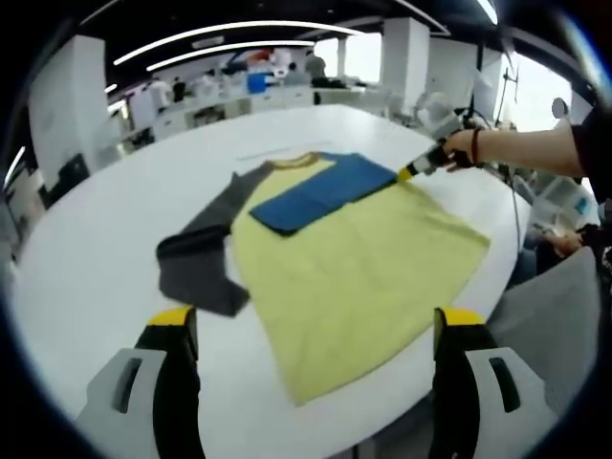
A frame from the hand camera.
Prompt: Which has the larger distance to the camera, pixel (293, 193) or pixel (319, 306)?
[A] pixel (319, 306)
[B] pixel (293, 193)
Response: [B] pixel (293, 193)

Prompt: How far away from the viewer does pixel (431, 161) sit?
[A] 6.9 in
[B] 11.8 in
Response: [B] 11.8 in

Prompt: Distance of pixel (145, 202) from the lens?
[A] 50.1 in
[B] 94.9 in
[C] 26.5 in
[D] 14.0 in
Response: [D] 14.0 in

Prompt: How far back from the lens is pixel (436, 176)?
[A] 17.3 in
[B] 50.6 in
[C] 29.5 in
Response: [A] 17.3 in

